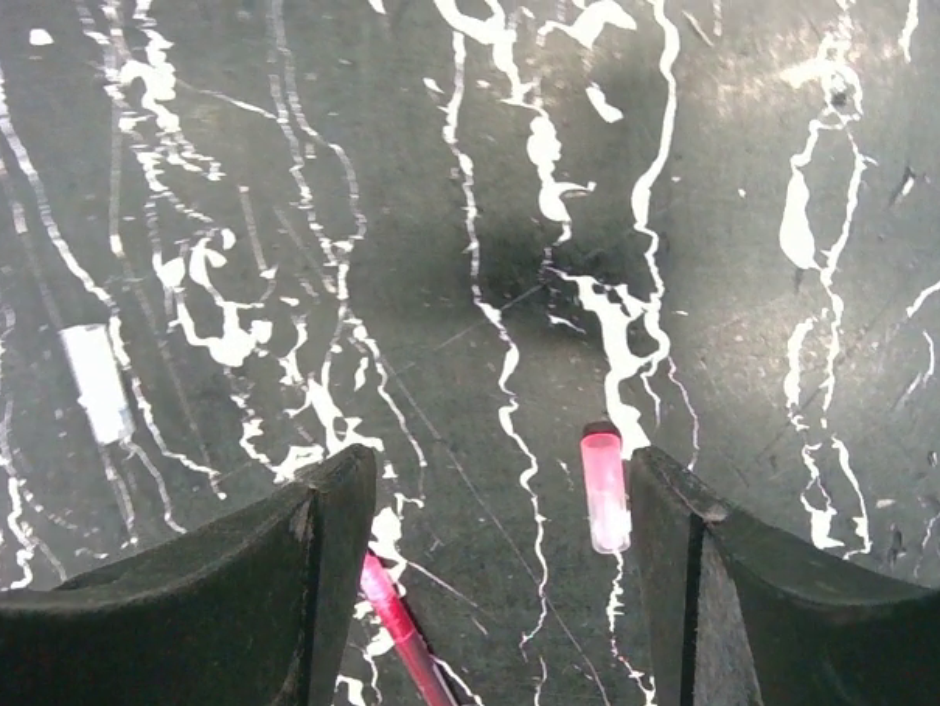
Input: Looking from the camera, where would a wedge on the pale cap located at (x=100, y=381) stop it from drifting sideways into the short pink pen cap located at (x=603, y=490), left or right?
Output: right
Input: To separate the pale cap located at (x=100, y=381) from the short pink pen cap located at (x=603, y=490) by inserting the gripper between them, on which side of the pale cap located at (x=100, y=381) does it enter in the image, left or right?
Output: right
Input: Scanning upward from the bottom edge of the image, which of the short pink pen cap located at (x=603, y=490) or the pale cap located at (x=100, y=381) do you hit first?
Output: the short pink pen cap
